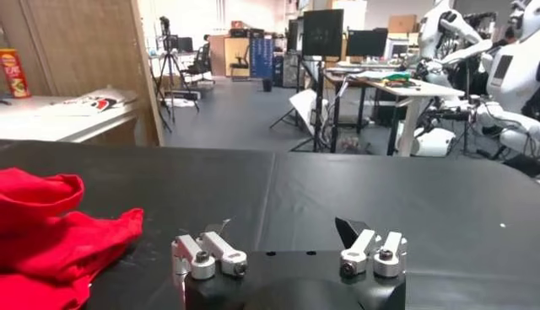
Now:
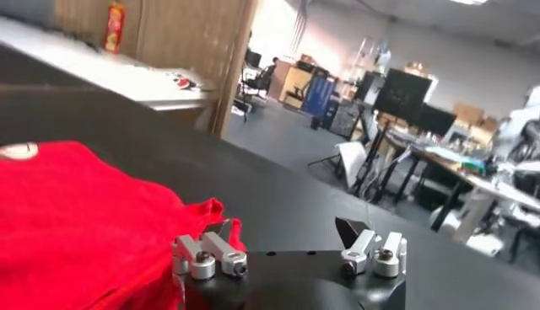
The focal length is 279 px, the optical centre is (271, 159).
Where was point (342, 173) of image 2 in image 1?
[303, 124]
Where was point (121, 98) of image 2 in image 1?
[39, 143]
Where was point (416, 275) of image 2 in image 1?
[300, 194]
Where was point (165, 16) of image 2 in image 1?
[61, 43]
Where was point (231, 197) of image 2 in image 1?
[145, 192]
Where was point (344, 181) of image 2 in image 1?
[307, 130]
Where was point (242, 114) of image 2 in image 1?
[193, 104]
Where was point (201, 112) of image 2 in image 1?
[135, 123]
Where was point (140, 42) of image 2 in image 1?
[49, 77]
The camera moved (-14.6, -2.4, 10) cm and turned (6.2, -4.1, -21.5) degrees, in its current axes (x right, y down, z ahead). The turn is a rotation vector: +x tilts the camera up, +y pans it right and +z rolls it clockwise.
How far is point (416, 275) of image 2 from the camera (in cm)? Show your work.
In image 1: (300, 194)
Lens distortion: small
With the camera's turn undone = (300, 194) rotated by (-6.2, 4.1, 21.5) degrees = (300, 237)
Shift in x = 300 - 416 = -116 px
Pixels from centre = 300 - 271 = 29 px
Depth = (focal length * move right - pixels from centre * move ahead) / shift = (279 * (-14.6) - 29 * 10) / (-116) = (-4073.4 - 290) / (-116) = -4363.4 / (-116) = 37.6 cm
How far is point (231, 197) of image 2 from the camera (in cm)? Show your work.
In image 1: (145, 192)
Lens distortion: small
With the camera's turn undone = (145, 192) rotated by (-6.2, 4.1, 21.5) degrees = (158, 177)
Shift in x = 158 - 231 = -73 px
Pixels from centre = 158 - 271 = -113 px
Depth = (focal length * move right - pixels from centre * move ahead) / shift = (279 * (-14.6) - (-113) * 10) / (-73) = (-4073.4 - (-1130)) / (-73) = -2943.4 / (-73) = 40.3 cm
